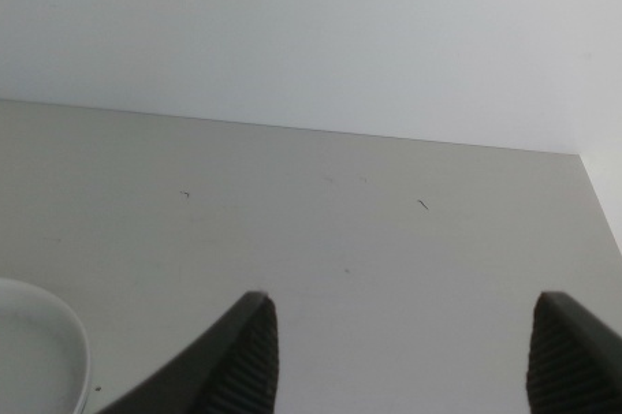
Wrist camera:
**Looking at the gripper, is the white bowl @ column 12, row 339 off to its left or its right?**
left

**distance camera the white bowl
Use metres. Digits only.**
0.392

